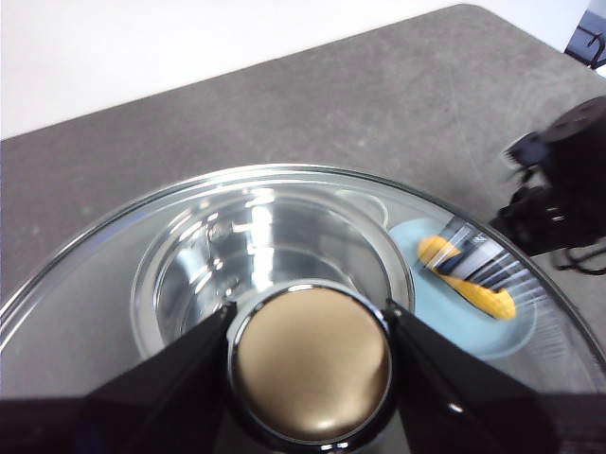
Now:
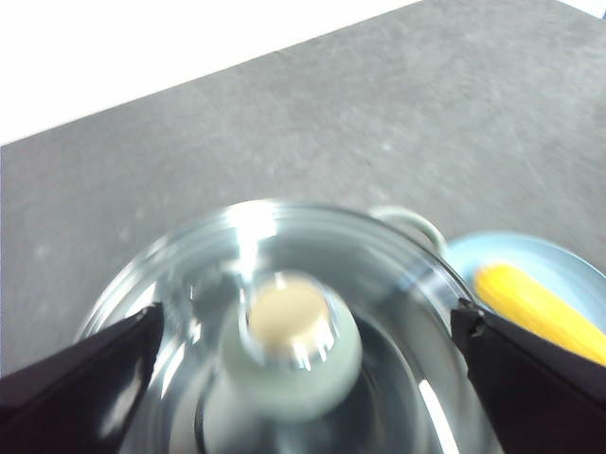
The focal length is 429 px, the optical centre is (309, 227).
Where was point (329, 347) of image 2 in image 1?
hidden
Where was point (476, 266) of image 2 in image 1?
[421, 236]
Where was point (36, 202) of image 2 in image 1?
[81, 172]
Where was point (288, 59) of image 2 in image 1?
[286, 66]
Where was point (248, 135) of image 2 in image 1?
[251, 128]
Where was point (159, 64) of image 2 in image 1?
[180, 66]
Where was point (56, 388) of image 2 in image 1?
on the gripper
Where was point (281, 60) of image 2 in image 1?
[281, 66]
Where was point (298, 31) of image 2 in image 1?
[296, 43]
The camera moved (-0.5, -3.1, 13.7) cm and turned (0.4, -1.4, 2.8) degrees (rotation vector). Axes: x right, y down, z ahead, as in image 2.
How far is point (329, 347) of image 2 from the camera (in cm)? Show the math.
Same point in image 1: hidden, so can't triangulate
Estimated depth ≈ 21.9 cm
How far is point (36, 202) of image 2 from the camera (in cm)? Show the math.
Same point in image 1: (81, 172)
Lens distortion: small
Corrected for the turn = (81, 172) rotated by (-0.4, 1.4, -2.8) degrees = (92, 187)
Shift in x = 92 − 36 = 56 px
Pixels from centre = 92 − 309 = -217 px
Depth = (focal length × move right − pixels from centre × move ahead) ÷ shift = (429 × (-0.5) − (-217) × 13.7) ÷ 56 = (-214.5 − (-2972.9)) ÷ 56 = 2758.4 ÷ 56 = 49.3 cm
